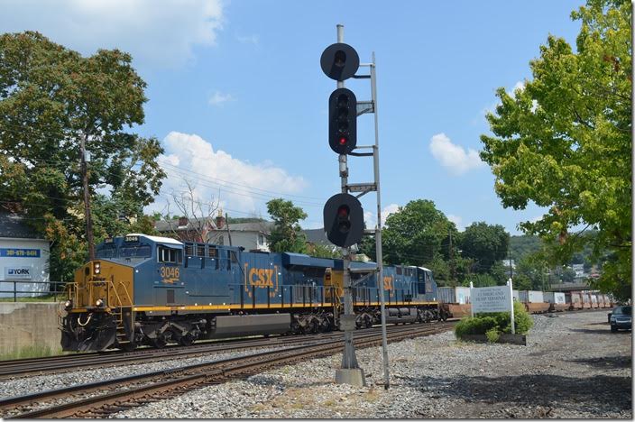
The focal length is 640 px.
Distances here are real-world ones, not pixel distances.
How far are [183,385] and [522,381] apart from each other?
6771mm

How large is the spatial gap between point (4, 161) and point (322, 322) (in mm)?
21285

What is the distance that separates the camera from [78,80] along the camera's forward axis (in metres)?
40.6

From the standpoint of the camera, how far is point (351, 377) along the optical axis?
12219 mm

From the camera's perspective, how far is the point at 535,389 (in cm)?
1183

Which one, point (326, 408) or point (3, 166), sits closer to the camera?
point (326, 408)

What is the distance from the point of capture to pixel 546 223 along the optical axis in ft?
37.4

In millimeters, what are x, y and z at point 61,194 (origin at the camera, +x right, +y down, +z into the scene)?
(-16010, -1045, 40312)

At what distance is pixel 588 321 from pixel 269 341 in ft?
92.0

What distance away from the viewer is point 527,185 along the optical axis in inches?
400

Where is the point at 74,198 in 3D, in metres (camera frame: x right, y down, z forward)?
(-15.44, -0.77, 40.91)

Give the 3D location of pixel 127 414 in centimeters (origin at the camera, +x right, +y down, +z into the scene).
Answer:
(-287, 308, 973)

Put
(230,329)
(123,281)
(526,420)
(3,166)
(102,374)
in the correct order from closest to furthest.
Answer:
(526,420), (102,374), (123,281), (230,329), (3,166)

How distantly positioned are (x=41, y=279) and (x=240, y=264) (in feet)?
61.3

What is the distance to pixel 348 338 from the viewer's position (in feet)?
40.6

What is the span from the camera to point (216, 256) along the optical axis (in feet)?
83.8

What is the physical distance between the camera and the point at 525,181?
10242 millimetres

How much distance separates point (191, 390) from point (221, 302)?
13.5 metres

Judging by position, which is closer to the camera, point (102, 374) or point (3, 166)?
point (102, 374)

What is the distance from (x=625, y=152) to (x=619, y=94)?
98cm

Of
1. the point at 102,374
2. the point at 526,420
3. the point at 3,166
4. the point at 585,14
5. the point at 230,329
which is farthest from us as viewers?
the point at 3,166

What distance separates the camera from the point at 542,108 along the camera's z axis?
36.1 feet

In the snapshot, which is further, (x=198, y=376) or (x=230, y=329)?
(x=230, y=329)
